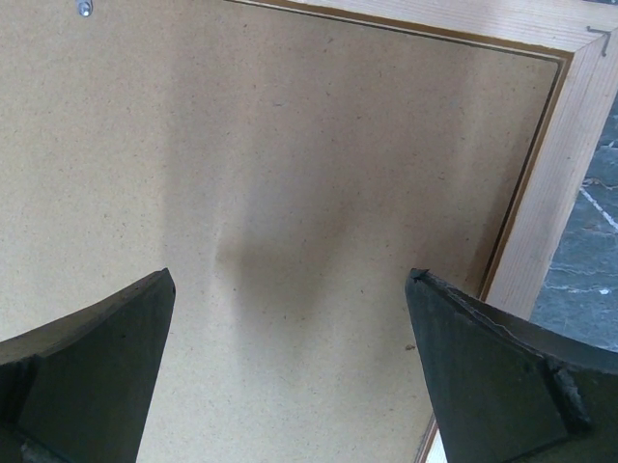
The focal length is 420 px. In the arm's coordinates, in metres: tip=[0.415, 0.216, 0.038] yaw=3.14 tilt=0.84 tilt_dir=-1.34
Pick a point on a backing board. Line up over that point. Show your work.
Backing board: pixel (224, 145)
Spot straight below the gripper: (300, 271)
Offset right in the picture: about -0.031 m
Offset up in the picture: about 0.051 m
Picture right, in the arm's axes = (cos(yaw), sin(yaw)) = (cos(3.14), sin(3.14)) = (-1.000, 0.002)
Picture up, in the arm's axes = (-sin(yaw), cos(yaw)) = (-0.002, -1.000)
Move = offset right * picture right + offset up * picture up = -0.031 * (-1.000, 0.002) + 0.051 * (-0.002, -1.000) = (0.031, -0.051) m
New position = tip + move = (0.415, 0.216) + (0.031, -0.051) = (0.446, 0.165) m
Length of the move = sqrt(0.031^2 + (-0.051)^2) = 0.060 m
Lined up before moving (within 0.02 m)? 0.060 >= 0.02, so no
